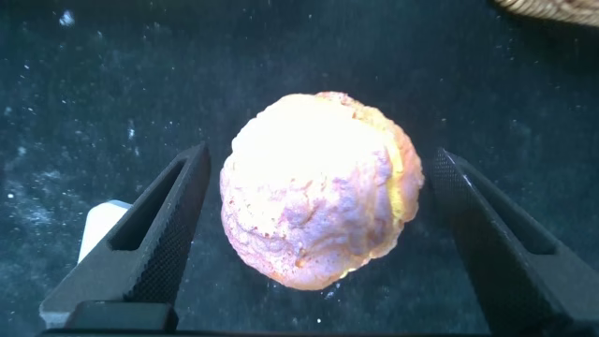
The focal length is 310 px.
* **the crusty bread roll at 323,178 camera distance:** 9cm
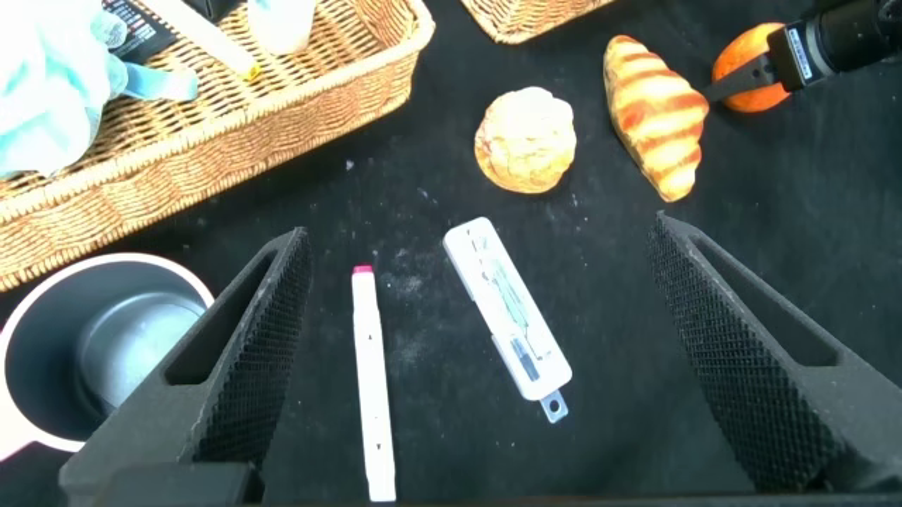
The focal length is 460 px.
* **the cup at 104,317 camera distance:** 25cm
